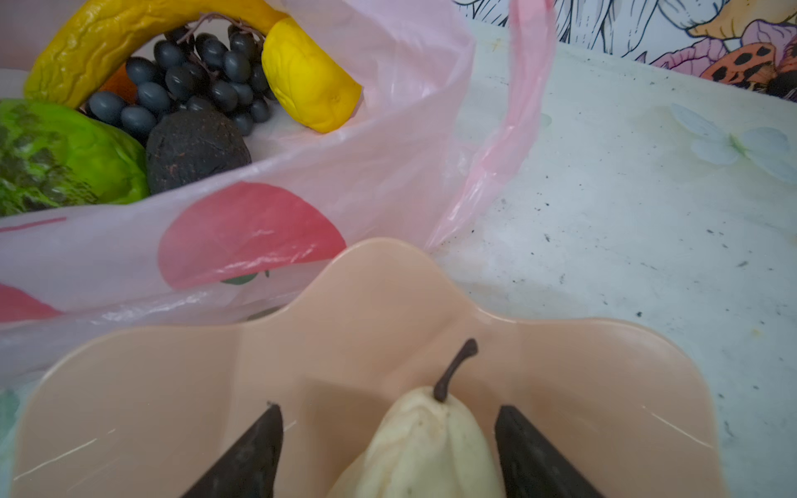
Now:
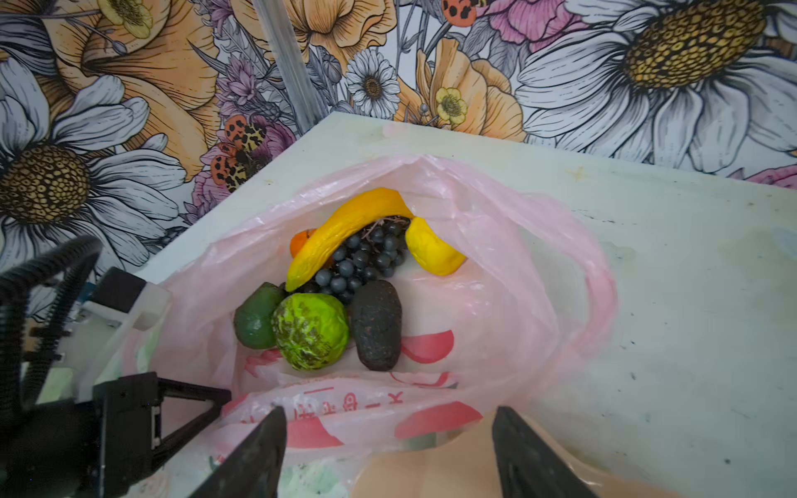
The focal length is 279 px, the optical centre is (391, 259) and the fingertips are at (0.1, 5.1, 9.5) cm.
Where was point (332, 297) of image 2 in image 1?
[116, 128]
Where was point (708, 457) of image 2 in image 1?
[619, 311]
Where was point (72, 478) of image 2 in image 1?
out of view
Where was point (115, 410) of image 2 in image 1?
out of view
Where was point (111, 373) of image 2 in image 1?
out of view
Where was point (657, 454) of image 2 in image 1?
[571, 316]
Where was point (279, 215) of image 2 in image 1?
out of view
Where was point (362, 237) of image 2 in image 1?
[187, 53]
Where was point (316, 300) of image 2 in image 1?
[64, 112]
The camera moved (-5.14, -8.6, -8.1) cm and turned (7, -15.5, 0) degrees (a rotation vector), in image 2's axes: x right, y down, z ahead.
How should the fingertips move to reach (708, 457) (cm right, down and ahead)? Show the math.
In image 1: (619, 311)
Lens distortion: small
Corrected for the turn = (619, 311) rotated by (-7, 15.5, 0) degrees = (801, 373)
Parallax in x = 801 - 708 = 93 px
Pixels from centre = 801 - 391 = 410 px
Depth = (focal length * move right - pixels from centre * move ahead) / parallax = (279 * (-5.14) - 410 * (-8.1)) / 93 = (-1434.06 - (-3321)) / 93 = 1886.94 / 93 = 20.3 cm
Right of the camera ≈ 23.2 cm
Down from the camera ≈ 13.4 cm
From the fingertips = (right, down, depth) - fingertips = (23.2, 13.4, 20.3) - (0.1, 5.1, 9.5) = (23.1, 8.3, 10.8) cm
Between the fingers? no
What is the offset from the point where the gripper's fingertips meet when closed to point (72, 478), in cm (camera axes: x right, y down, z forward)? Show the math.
In image 1: out of view, so can't triangulate
Estimated depth ≈ 16.0 cm
Right of the camera ≈ -18.4 cm
Down from the camera ≈ 11.7 cm
From the fingertips = (right, down, depth) - fingertips = (-18.4, 11.7, 16.0) - (0.1, 5.1, 9.5) = (-18.5, 6.6, 6.5) cm
Between the fingers? no
